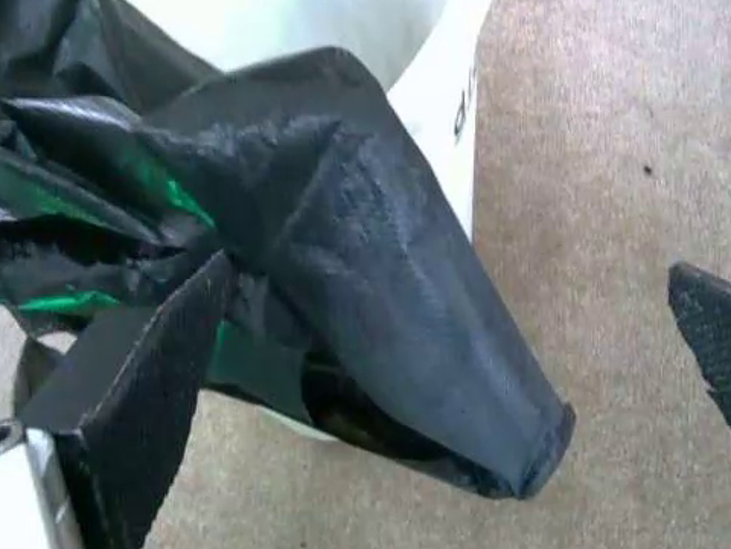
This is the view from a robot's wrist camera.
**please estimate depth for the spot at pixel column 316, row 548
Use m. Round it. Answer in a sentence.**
The spot at pixel column 316, row 548 lies at roughly 0.37 meters from the camera.

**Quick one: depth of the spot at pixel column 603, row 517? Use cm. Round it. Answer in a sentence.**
The camera sees the spot at pixel column 603, row 517 at a depth of 33 centimeters.

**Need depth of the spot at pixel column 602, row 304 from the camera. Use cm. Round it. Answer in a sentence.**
The spot at pixel column 602, row 304 sits 38 centimeters from the camera.

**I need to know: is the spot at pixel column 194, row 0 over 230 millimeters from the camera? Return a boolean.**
true

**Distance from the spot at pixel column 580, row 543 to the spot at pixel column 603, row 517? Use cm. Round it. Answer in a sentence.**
The direct distance between the spot at pixel column 603, row 517 and the spot at pixel column 580, row 543 works out to 2 centimeters.

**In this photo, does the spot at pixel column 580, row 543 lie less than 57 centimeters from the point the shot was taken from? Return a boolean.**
true

